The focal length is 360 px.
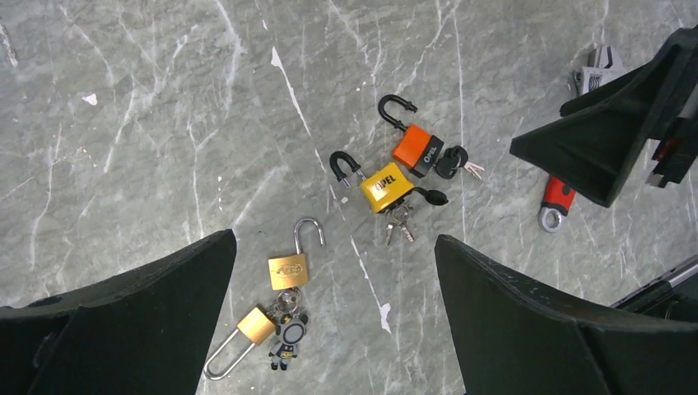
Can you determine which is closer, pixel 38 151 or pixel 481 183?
pixel 38 151

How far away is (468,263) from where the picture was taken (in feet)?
0.356

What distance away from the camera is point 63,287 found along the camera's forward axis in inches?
12.46

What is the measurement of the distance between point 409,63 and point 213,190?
25.5cm

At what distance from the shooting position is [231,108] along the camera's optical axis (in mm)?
357

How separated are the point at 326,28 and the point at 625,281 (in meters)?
0.488

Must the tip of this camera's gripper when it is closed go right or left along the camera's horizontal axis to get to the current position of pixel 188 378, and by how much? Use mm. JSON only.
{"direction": "left", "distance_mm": 43}

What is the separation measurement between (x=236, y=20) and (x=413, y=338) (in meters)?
0.385

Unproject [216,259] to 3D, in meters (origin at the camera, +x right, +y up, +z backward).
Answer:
(-0.049, -0.022, -0.131)

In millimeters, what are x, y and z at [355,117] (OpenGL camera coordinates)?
(8, 89, -385)

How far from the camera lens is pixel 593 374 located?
0.056m

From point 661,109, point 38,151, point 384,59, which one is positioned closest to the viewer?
point 661,109

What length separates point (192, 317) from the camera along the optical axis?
11.1 centimetres

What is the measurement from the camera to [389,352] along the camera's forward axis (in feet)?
1.251

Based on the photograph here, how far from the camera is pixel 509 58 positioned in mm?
433

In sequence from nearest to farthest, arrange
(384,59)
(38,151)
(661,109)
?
(661,109) → (38,151) → (384,59)

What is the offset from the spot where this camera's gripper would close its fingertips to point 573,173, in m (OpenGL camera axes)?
(0.161, 0.036, -0.093)

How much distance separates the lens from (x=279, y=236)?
361 mm

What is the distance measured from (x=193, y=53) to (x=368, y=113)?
18.8 cm

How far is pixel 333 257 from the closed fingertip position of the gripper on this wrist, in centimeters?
22.8

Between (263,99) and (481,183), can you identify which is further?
(481,183)

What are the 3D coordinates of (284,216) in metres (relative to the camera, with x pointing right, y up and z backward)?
(-0.065, -0.017, -0.363)

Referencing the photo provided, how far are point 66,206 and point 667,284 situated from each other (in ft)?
2.310

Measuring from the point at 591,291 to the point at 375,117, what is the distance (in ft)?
1.146

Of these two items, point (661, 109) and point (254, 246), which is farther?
point (254, 246)

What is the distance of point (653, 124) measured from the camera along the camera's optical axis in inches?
7.41

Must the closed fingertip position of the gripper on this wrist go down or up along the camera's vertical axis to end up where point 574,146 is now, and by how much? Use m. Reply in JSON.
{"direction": "up", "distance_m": 0.053}
